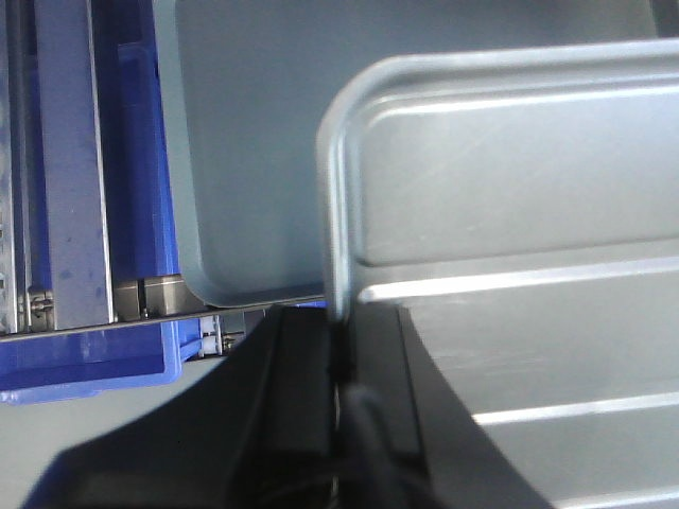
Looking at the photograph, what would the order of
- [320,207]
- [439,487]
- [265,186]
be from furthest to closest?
[265,186] > [320,207] > [439,487]

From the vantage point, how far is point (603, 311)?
143 mm

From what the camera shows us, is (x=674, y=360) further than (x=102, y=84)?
No

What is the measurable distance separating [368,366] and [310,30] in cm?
29.6

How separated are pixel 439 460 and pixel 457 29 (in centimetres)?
33.0

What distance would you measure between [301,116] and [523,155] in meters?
0.224

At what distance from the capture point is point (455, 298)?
134mm

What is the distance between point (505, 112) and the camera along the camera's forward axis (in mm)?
120

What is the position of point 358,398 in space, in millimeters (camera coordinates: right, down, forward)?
(5, 26, 80)

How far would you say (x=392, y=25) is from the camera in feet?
1.126

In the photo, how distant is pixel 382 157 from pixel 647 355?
3.91 inches

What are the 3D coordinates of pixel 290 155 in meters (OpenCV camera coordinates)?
(-0.023, -0.047, 0.329)

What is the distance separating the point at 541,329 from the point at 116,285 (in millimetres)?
253

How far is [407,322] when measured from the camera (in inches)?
4.17

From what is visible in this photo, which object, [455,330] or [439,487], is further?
[455,330]

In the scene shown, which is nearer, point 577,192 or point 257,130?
point 577,192

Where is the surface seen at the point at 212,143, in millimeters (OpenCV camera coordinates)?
(-71, -54, 327)

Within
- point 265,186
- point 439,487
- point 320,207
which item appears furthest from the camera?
point 265,186

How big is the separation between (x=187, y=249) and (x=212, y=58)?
12.4 cm

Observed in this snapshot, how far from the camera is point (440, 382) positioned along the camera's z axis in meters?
0.085

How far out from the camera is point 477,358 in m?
0.144

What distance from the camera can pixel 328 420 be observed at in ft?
0.258

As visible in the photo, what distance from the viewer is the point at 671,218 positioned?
0.134 m
